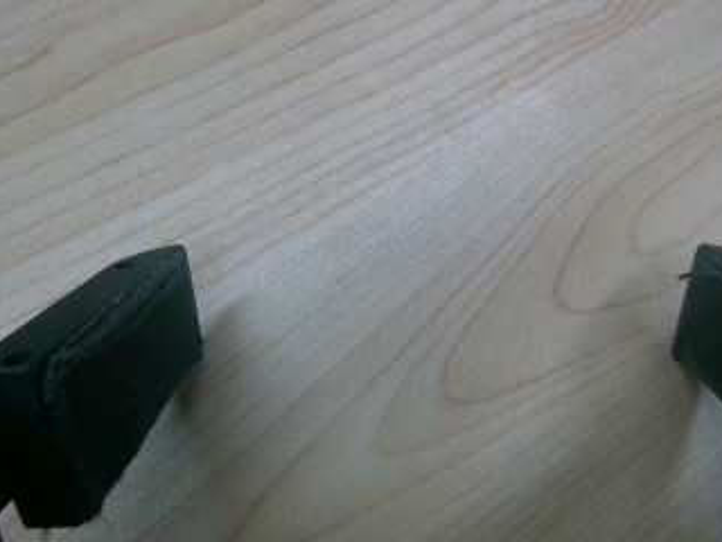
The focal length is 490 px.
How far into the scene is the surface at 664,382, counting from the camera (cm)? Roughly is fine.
9 centimetres.
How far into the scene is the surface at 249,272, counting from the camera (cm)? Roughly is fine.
11 centimetres.
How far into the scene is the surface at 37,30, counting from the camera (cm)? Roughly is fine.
13 centimetres.
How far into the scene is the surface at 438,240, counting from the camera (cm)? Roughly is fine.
11 centimetres.
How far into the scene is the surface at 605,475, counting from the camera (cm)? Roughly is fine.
9 centimetres.
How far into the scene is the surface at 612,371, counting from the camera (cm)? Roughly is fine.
9 centimetres.
